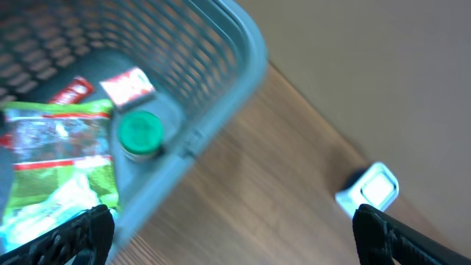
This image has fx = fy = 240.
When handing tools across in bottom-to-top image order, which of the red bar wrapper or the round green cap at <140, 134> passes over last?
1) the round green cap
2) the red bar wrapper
2)
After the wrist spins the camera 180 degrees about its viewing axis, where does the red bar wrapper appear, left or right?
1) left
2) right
2)
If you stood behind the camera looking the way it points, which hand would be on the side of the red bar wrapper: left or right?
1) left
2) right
1)
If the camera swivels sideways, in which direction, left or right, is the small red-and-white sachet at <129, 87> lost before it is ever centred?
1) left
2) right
2)
